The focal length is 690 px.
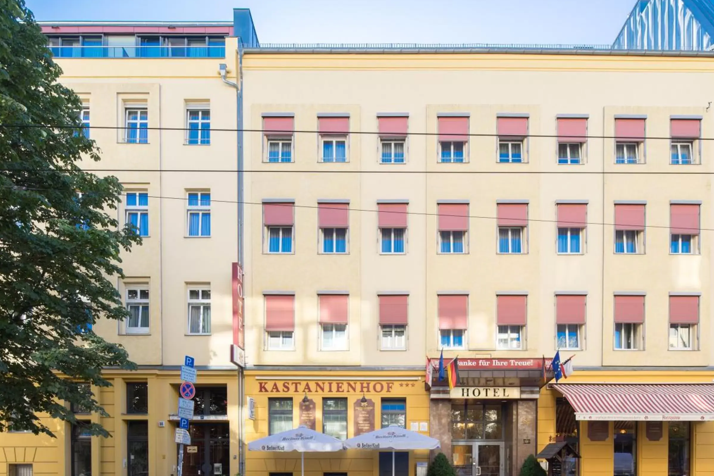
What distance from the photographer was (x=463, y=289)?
23510 mm

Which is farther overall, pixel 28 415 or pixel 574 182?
pixel 574 182

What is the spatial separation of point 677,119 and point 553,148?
4.45 metres

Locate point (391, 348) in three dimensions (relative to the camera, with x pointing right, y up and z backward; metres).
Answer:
(1.20, -3.77, -23.68)

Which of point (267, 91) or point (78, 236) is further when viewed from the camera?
point (267, 91)

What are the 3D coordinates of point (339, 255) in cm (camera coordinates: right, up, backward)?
(-60, -59, -2382)

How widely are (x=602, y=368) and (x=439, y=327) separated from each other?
5697mm

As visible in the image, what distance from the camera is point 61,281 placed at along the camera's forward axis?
1660cm

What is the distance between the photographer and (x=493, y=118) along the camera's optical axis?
23.9m

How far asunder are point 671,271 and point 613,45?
1848 cm

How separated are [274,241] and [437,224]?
5667mm

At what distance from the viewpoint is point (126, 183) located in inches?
955

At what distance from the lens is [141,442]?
2402 centimetres

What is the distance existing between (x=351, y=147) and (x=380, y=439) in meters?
9.79

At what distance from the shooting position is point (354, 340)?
2361cm

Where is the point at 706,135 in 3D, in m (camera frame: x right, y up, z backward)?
(12.14, 3.57, -23.60)

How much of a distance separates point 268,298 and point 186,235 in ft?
11.8

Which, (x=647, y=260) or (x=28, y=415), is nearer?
(x=28, y=415)

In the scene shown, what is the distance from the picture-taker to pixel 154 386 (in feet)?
77.7

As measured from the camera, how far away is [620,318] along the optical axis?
23248 mm

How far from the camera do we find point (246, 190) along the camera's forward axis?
2410 centimetres
